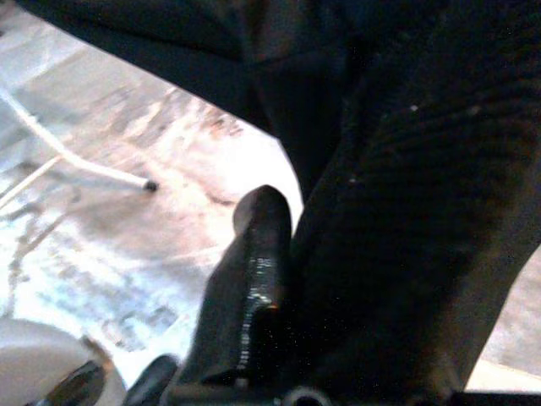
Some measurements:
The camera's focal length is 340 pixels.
### what depth is point (178, 161) at
about 102.9 centimetres

### hey which is further back, point (104, 128) or point (67, 209)
point (104, 128)

### Could you estimate how far point (150, 141) is from the camera?
about 108.7 centimetres

